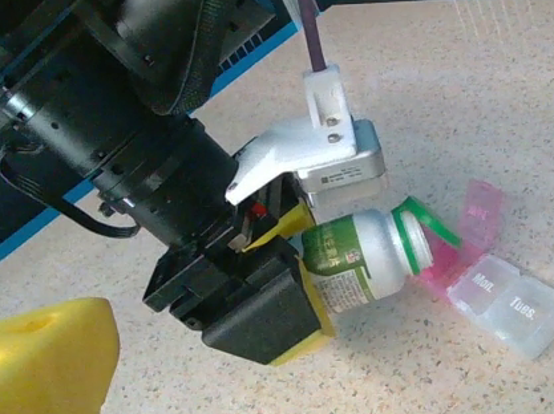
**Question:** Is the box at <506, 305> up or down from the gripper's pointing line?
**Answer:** Down.

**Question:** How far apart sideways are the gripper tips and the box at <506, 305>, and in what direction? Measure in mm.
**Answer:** Right: 90 mm.

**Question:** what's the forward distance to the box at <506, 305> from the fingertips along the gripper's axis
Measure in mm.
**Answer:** 149 mm.

